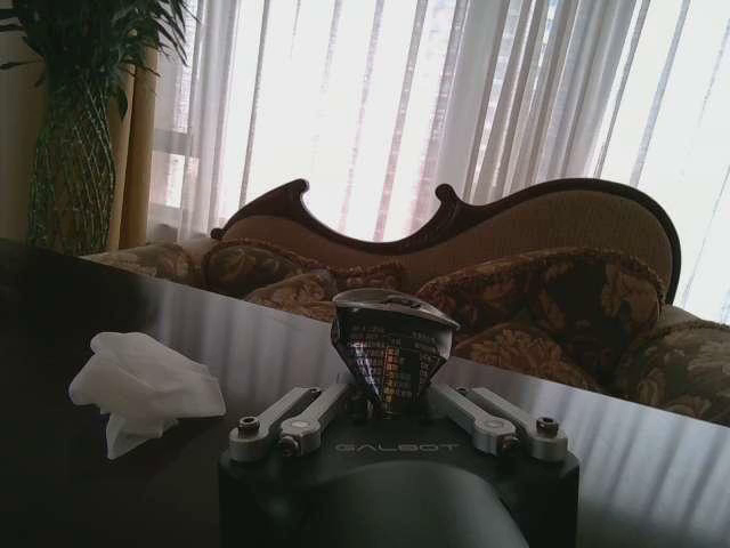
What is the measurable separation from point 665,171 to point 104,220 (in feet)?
8.169

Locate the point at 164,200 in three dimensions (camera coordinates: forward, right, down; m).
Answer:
(2.581, -1.139, -0.439)

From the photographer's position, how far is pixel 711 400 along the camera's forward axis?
0.866 metres

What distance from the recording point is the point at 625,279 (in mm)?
1249

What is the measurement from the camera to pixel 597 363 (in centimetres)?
124.2

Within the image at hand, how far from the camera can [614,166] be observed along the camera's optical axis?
6.586 ft

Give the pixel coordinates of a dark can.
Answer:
[392,346]

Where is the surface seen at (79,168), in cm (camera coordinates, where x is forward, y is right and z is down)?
(181.9, -116.0, -44.2)

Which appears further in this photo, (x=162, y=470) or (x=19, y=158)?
(x=19, y=158)

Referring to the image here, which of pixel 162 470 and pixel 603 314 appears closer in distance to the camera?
pixel 162 470

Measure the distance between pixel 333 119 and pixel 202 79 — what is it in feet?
2.557

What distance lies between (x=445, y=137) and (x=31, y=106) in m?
2.208

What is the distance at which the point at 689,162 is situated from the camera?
193.3 cm

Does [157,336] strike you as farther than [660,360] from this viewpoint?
No

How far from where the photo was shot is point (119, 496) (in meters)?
0.192

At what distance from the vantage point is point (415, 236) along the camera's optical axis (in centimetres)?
165.1

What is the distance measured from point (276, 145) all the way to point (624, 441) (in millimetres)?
2271

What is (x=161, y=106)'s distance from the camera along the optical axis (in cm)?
248.4
